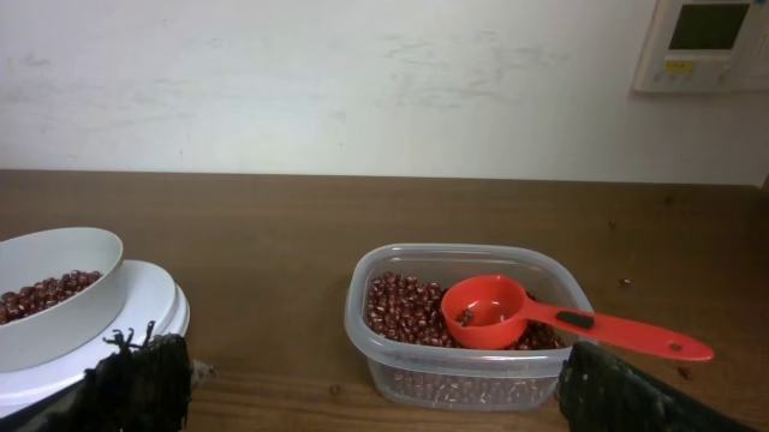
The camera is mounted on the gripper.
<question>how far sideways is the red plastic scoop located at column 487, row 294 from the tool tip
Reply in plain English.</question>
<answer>0.079 meters right, roughly.</answer>
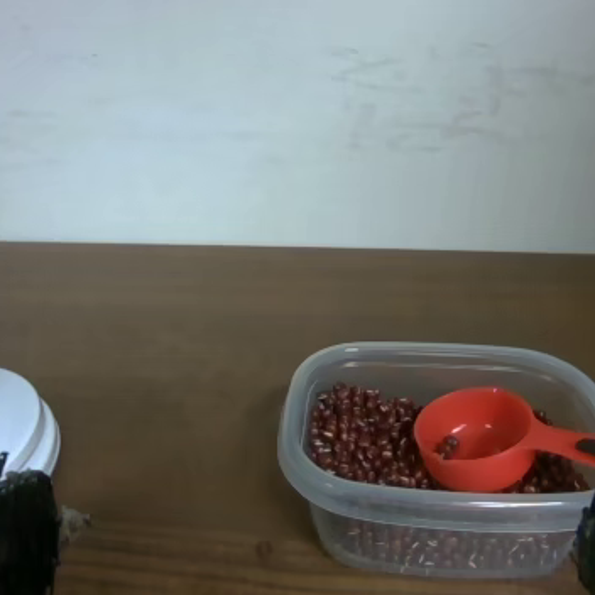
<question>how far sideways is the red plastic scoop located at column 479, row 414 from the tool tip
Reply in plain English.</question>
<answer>0.081 meters right, roughly.</answer>
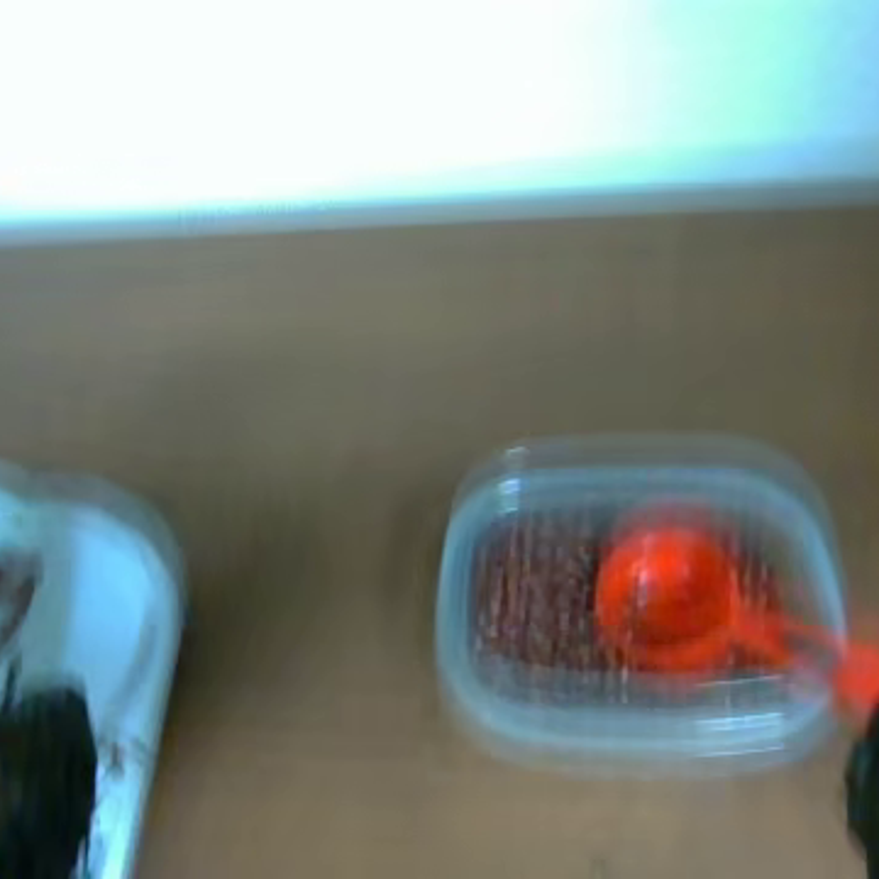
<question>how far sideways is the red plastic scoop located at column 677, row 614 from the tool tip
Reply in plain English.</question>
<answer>0.080 meters right, roughly.</answer>
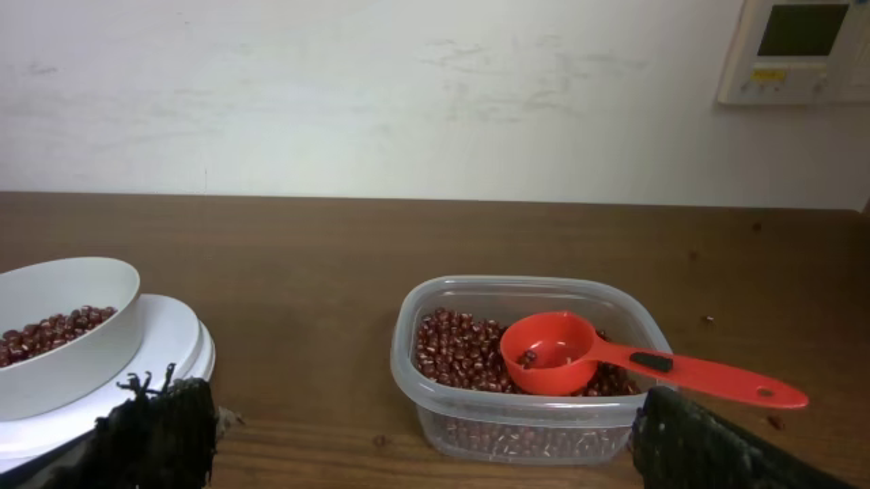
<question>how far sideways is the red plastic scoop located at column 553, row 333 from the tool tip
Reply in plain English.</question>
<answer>0.080 meters right, roughly.</answer>
